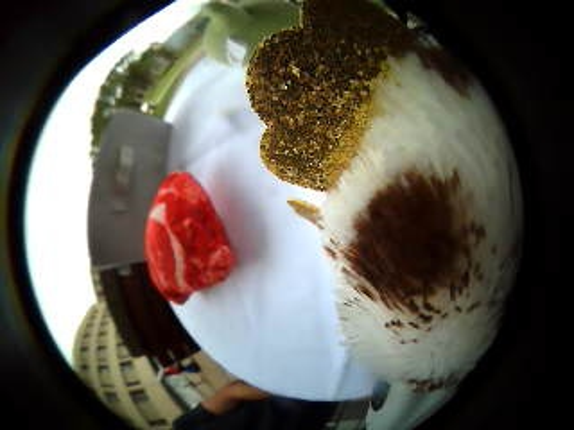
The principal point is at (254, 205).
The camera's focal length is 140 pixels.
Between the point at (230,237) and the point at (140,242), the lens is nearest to the point at (230,237).
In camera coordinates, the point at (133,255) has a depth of 0.18 meters.
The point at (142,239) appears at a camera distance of 0.20 meters.
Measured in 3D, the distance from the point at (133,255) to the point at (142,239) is 0.03 meters.
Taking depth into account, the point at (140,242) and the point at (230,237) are 0.20 meters apart.
